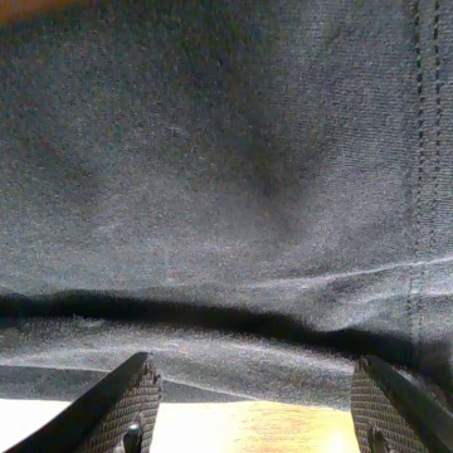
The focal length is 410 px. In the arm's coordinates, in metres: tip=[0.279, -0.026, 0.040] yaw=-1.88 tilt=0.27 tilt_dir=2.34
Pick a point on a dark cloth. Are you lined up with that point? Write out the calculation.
Dark cloth: pixel (223, 184)
Going straight down, the gripper lands at: (270, 267)
Gap right in the picture ≈ -0.012 m
Gap up in the picture ≈ 0.029 m
Picture right, in the arm's axes = (cos(yaw), sin(yaw)) = (cos(-1.88), sin(-1.88)) = (-0.304, -0.953)
Picture up, in the arm's axes = (-sin(yaw), cos(yaw)) = (0.953, -0.304)
Move = gap right × picture right + gap up × picture up = -0.012 × (-0.304, -0.953) + 0.029 × (0.953, -0.304) = (0.031, 0.003) m
Target = tip + move = (0.279, -0.026) + (0.031, 0.003) = (0.310, -0.023) m
Distance to move = √(0.031² + 0.003²) = 0.031 m
Lined up (within 0.02 m)? 0.031 ≥ 0.02, so no
